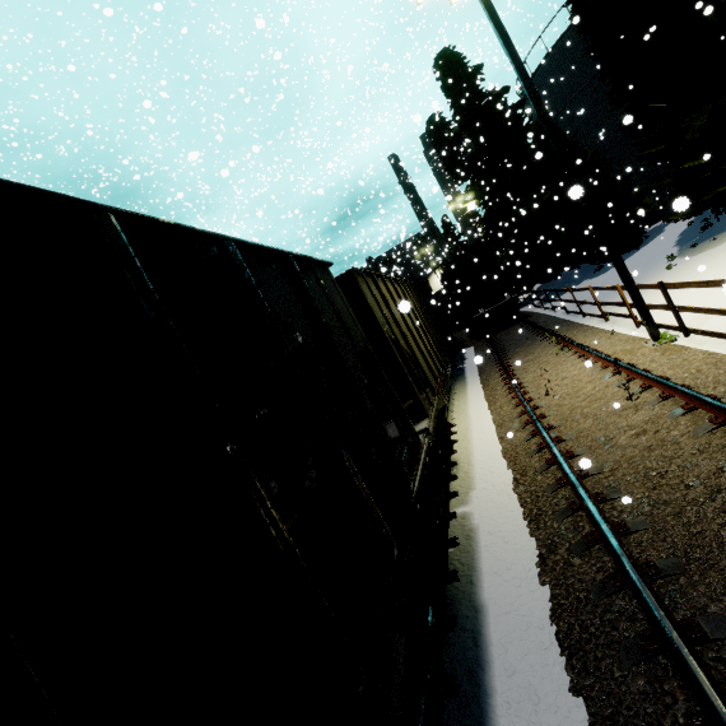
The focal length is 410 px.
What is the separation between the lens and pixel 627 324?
12.1 m

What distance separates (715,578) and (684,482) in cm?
149

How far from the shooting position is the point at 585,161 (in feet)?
69.4

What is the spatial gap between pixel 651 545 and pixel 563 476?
71.9 inches

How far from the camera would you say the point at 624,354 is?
932 centimetres

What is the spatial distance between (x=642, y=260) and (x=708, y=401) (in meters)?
15.3

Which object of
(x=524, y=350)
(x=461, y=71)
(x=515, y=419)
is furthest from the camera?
(x=461, y=71)

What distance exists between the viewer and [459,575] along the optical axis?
5.03 metres

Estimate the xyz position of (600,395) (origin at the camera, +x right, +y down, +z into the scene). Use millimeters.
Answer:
(4755, 644, 7952)

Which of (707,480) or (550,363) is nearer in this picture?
(707,480)

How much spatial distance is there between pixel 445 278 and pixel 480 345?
8.16 metres

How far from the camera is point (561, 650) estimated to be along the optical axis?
11.7ft

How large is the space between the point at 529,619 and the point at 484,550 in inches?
50.2

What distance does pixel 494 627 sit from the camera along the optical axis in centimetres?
404

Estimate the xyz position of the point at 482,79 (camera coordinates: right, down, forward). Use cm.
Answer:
(746, -1738, 2448)

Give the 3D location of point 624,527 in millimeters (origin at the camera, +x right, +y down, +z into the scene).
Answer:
(2802, 1749, 4276)

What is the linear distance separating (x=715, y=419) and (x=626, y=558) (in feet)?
9.30

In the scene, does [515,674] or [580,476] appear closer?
[515,674]

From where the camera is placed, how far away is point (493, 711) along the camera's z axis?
10.8 feet

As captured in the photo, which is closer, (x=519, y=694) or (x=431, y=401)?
(x=519, y=694)

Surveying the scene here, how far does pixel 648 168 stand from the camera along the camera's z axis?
2197 centimetres

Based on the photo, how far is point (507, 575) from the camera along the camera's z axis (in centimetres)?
472

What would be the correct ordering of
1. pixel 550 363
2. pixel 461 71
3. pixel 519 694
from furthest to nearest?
pixel 461 71 → pixel 550 363 → pixel 519 694
